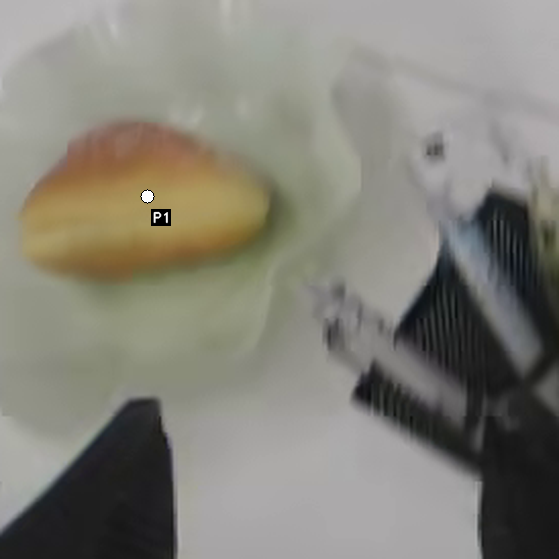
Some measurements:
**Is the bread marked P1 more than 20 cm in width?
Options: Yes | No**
No

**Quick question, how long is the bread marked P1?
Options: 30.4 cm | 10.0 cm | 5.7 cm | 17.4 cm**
10.0 cm

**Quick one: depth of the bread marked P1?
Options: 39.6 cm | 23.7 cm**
39.6 cm

